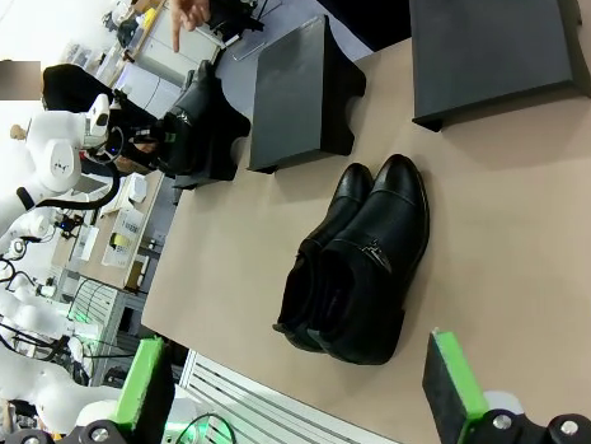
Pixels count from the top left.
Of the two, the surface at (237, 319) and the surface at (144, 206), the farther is the surface at (144, 206).
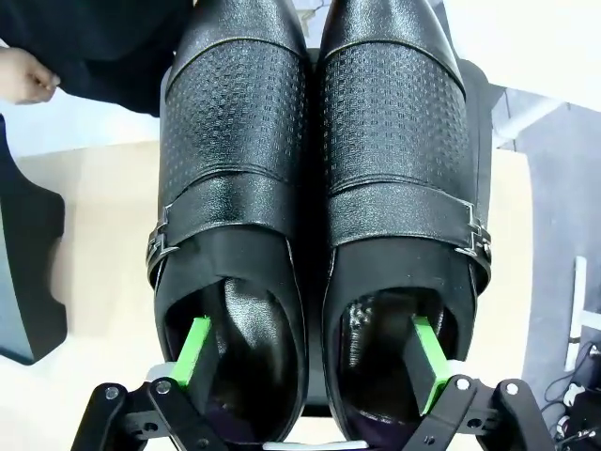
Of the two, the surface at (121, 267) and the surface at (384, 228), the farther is the surface at (121, 267).
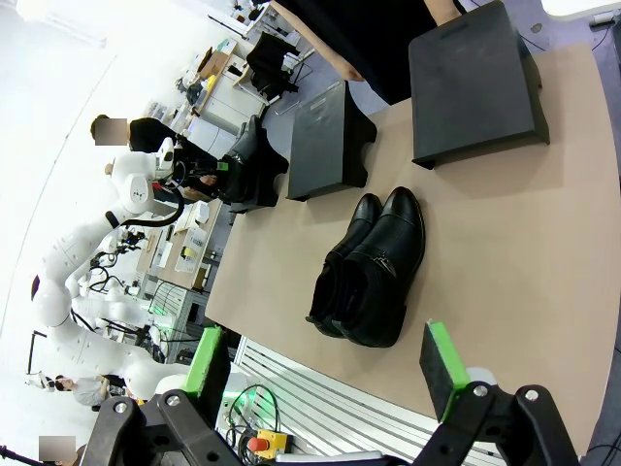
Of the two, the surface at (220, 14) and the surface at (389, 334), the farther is the surface at (220, 14).
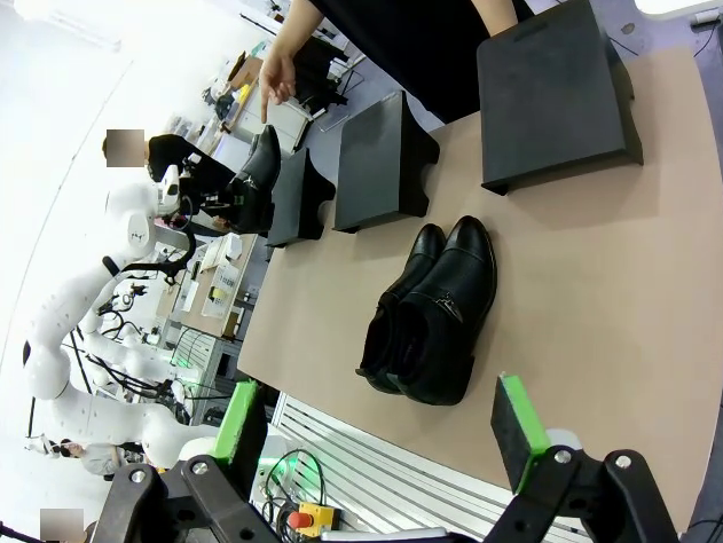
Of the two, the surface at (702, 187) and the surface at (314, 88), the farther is the surface at (314, 88).
